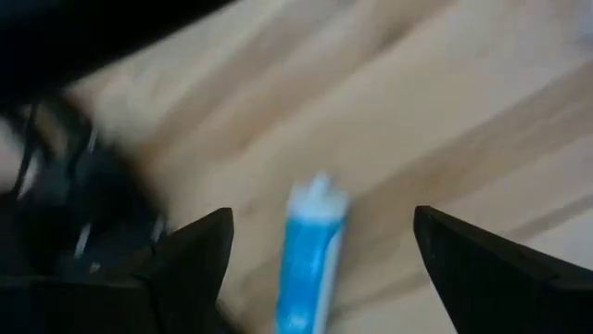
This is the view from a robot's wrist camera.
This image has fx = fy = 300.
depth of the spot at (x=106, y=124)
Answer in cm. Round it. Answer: Its depth is about 31 cm.
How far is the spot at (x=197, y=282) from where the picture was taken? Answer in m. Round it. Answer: Maybe 0.08 m.
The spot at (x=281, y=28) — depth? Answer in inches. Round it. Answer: Roughly 10 in from the viewpoint.
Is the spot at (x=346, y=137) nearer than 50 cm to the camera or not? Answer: yes
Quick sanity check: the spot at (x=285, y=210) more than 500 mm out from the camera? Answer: no
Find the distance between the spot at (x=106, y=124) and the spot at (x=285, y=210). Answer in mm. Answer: Somewhere around 206 mm.
